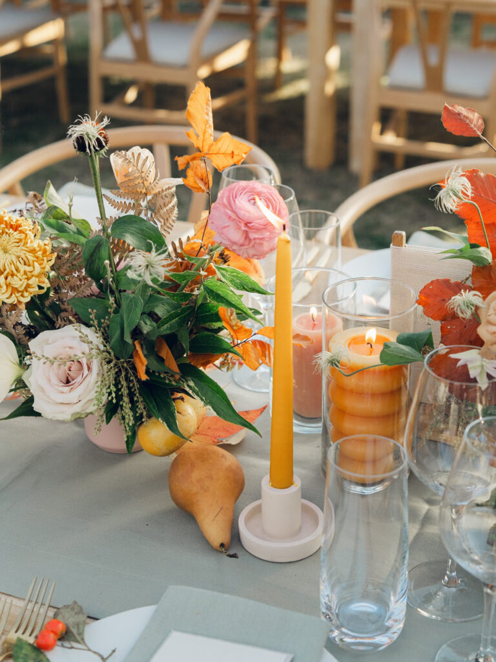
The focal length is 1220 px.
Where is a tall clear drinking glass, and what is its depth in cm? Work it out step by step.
Pixel: (365, 542)
Endpoints: (361, 650), (367, 435)
Size in pixels = sqrt((367 - 361)^2 + (650 - 435)^2) = 215 px
Real size: about 15.0 cm
Distance from the camera = focal length * real size / size in pixels = 1220 * 15.0 / 215 = 85.1 cm
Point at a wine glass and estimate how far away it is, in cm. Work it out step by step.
Pixel: (264, 301)
Endpoints: (250, 388), (294, 192)
Size in pixels = sqrt((294 - 250)^2 + (388 - 192)^2) = 201 px
Real size: about 19.8 cm
Distance from the camera = focal length * real size / size in pixels = 1220 * 19.8 / 201 = 120.2 cm
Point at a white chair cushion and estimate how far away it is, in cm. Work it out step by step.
Pixel: (177, 42)
Endpoints: (103, 52), (248, 33)
Size in pixels = sqrt((248 - 103)^2 + (52 - 33)^2) = 146 px
Real size: about 37.0 cm
Distance from the camera = focal length * real size / size in pixels = 1220 * 37.0 / 146 = 309.2 cm
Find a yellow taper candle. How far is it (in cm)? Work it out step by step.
Pixel: (283, 372)
Endpoints: (281, 487), (283, 231)
Size in pixels = sqrt((283 - 281)^2 + (487 - 231)^2) = 256 px
Real size: about 19.4 cm
Distance from the camera = focal length * real size / size in pixels = 1220 * 19.4 / 256 = 92.5 cm
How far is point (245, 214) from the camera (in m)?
0.913
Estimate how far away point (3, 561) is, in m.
0.957
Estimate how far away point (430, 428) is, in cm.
87.7
